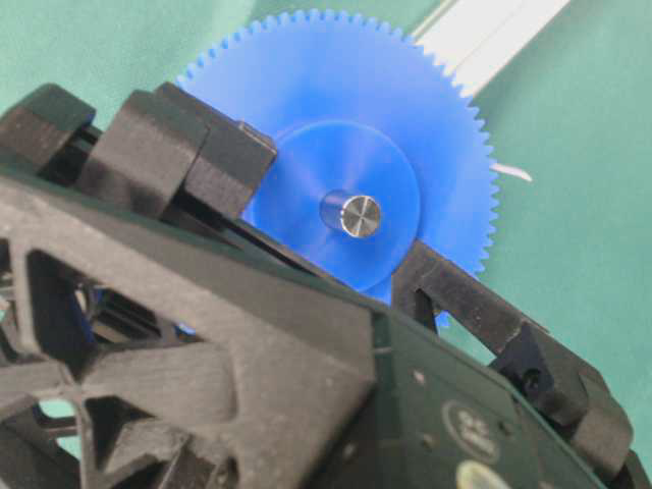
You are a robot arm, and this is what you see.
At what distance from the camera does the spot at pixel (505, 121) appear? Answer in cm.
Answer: approximately 24.8 cm
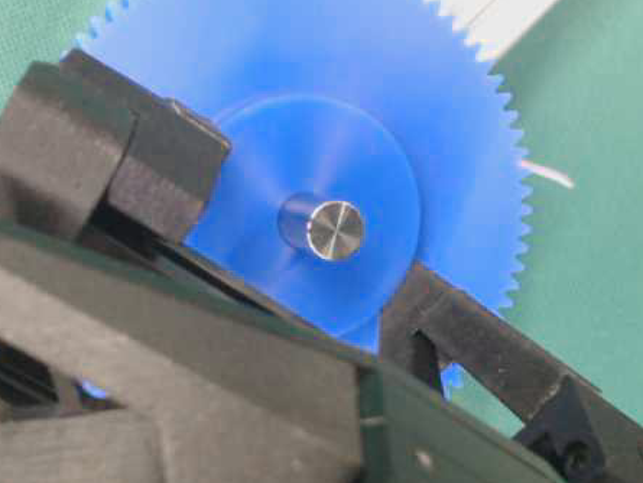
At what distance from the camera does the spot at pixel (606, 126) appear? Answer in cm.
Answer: approximately 25.2 cm
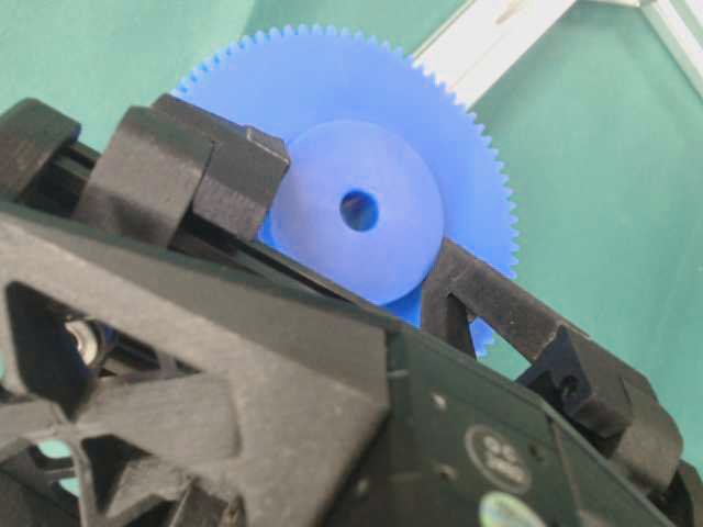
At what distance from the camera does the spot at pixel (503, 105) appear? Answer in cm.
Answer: approximately 30.9 cm
